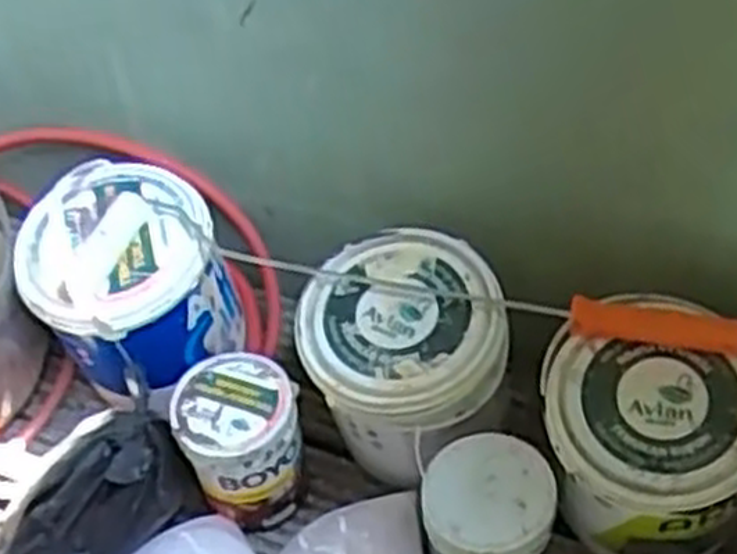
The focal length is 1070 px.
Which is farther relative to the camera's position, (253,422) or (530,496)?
(253,422)

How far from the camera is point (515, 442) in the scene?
89.4cm

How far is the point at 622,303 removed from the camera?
2.951 feet

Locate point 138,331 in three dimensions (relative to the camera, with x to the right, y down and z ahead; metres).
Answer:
(-0.208, 0.049, 0.985)

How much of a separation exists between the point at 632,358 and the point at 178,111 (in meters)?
0.534

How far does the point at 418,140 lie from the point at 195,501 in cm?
40.9

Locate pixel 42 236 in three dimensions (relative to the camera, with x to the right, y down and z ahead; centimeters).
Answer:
(-30.1, -3.8, 101.1)

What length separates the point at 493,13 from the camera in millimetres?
970

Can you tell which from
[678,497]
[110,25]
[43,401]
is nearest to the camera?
[678,497]

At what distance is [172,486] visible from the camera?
0.991m

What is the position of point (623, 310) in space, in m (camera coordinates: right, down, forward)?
(0.215, 0.028, 0.892)

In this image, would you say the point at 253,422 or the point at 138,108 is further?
the point at 138,108

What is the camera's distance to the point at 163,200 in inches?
40.02

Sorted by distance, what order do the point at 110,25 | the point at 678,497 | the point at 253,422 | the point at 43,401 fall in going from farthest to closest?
1. the point at 43,401
2. the point at 110,25
3. the point at 253,422
4. the point at 678,497

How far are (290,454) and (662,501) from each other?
337mm

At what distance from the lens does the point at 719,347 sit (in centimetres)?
86.6

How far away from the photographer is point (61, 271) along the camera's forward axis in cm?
100.7

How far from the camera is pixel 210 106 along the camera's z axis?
3.576 feet

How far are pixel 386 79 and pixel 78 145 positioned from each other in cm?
33.1

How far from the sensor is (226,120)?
1.099 metres

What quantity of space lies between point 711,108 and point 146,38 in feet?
1.741

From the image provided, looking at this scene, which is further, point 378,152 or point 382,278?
point 378,152

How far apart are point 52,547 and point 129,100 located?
453mm
